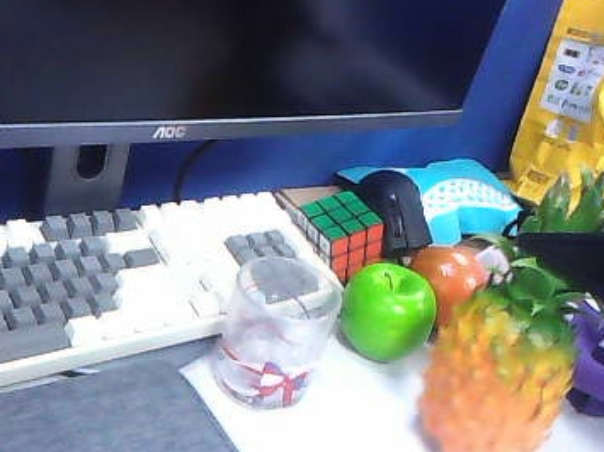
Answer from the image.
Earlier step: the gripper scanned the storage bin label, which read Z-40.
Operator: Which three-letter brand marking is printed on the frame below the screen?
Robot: AOC
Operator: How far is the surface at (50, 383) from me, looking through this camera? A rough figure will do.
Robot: The camera is 501 millimetres from the surface at (50, 383).
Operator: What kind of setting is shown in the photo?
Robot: A computer desk
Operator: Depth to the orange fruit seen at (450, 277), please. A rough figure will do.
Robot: It's 685 millimetres away.
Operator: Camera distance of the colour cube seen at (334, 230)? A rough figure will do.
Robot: Around 679 millimetres.
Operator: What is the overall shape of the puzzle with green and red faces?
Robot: Cube
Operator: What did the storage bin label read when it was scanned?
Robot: Z-40
